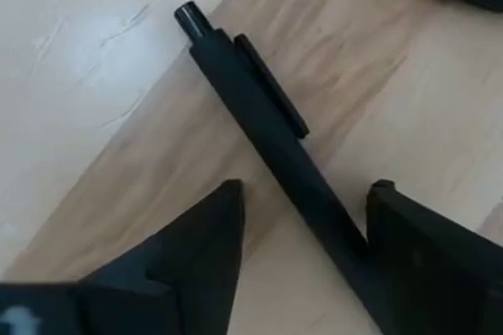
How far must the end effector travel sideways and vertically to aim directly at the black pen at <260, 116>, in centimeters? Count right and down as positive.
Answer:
-1.1, -2.9
